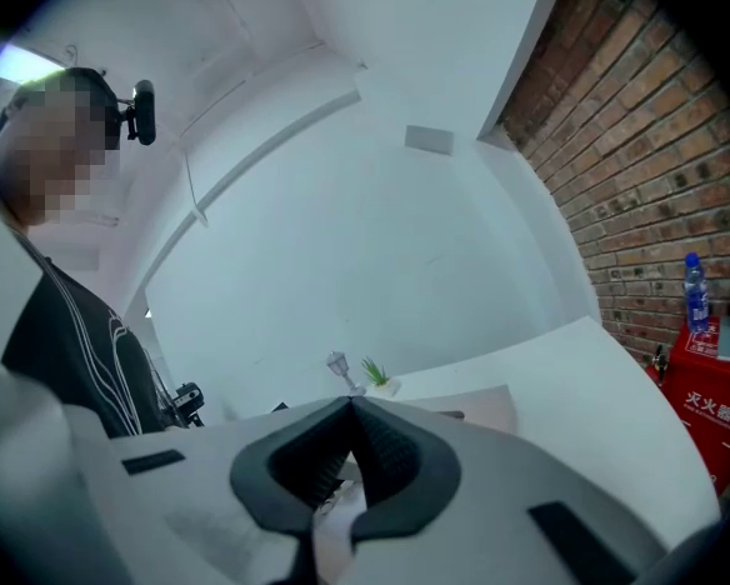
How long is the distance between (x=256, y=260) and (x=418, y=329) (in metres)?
0.85

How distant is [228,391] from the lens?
0.92m

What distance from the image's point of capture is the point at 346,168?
81.9 centimetres

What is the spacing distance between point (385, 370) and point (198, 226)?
1413 mm

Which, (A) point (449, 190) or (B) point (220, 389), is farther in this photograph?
(B) point (220, 389)

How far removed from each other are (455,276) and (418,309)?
0.691 ft

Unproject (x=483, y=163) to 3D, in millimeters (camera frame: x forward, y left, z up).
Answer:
(605, -473, 515)

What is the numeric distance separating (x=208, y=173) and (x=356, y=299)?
1.26m

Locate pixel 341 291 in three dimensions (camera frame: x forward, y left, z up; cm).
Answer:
(82.3, 10.1, 0.3)

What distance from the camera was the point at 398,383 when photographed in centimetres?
54.2

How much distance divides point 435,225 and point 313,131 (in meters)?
0.84

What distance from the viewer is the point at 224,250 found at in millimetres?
908

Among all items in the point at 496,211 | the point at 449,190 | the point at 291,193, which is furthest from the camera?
the point at 291,193

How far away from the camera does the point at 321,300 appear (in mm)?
834

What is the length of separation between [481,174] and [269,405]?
152.2 centimetres

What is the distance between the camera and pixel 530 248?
604 mm

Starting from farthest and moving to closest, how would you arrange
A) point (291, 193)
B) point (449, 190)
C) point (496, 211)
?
1. point (291, 193)
2. point (449, 190)
3. point (496, 211)

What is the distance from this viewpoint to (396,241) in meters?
0.79

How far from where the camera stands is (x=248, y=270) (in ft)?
2.90

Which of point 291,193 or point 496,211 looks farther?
point 291,193

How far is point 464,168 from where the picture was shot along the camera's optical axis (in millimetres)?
714

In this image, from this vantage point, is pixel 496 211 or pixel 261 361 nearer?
pixel 496 211

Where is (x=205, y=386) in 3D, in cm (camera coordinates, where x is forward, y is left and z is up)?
(94.7, 106.4, -63.2)
